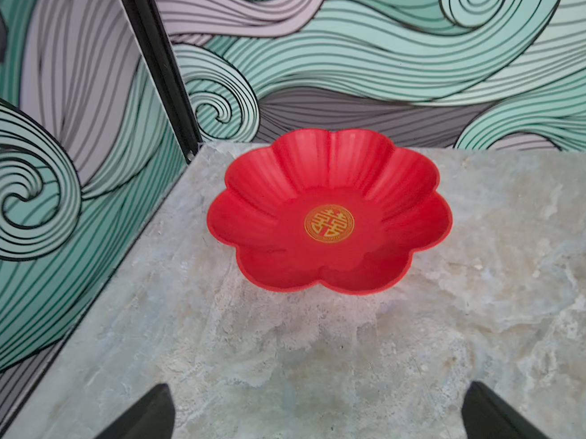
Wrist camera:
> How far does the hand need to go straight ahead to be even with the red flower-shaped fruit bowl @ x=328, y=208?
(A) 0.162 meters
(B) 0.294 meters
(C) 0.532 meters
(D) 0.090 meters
B
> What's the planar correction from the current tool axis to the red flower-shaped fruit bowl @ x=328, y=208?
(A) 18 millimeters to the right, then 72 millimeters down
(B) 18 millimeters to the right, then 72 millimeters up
A
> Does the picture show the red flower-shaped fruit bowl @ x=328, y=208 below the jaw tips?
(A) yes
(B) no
B
